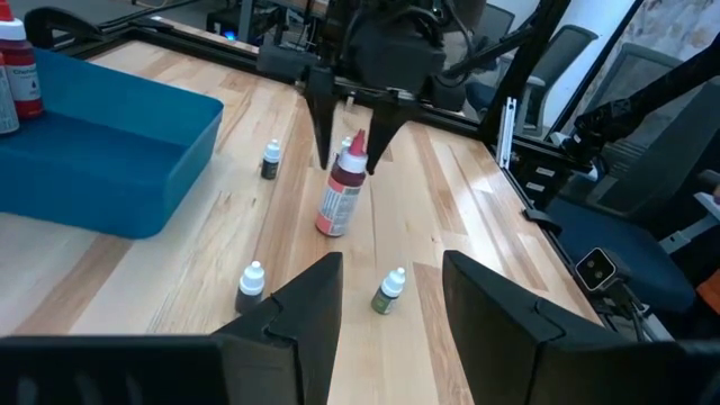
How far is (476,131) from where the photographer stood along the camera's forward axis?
81.9 cm

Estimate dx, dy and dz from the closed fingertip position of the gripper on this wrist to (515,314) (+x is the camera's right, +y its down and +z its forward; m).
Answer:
(0.018, 0.001, -0.043)

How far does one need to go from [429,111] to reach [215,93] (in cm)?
44.5

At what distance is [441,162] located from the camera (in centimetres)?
65.7

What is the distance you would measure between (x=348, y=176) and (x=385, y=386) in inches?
7.30

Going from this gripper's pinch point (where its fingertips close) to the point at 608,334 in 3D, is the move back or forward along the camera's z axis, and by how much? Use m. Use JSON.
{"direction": "back", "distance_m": 0.050}

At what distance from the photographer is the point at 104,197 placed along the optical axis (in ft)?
0.94

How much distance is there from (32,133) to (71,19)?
309mm

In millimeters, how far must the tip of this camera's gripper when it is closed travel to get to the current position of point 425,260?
318

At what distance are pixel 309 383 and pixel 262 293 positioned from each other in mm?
232

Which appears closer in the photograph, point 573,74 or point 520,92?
point 520,92

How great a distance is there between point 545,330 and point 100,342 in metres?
0.06

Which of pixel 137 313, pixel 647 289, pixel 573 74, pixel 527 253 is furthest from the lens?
pixel 573 74

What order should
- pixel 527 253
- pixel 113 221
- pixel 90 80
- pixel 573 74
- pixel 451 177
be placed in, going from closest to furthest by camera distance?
pixel 113 221 < pixel 90 80 < pixel 527 253 < pixel 451 177 < pixel 573 74

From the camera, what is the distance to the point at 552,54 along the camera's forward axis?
2.22 m

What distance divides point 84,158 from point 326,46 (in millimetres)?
280

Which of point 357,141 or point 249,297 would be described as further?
point 357,141

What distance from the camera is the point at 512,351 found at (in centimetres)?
6.5

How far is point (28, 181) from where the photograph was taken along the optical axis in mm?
275

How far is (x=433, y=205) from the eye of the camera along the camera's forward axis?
0.52m

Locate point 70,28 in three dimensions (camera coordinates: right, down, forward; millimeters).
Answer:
(-460, -280, 568)

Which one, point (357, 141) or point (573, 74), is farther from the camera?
point (573, 74)

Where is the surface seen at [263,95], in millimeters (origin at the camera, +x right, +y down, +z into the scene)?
(-178, -201, 657)

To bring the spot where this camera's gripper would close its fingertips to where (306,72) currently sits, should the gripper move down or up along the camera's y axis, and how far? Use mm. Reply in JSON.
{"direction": "up", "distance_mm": 126}

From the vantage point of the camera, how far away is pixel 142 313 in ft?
0.87

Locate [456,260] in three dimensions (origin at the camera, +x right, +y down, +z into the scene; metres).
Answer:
(0.025, 0.014, 0.097)

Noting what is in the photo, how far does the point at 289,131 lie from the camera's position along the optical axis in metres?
0.57
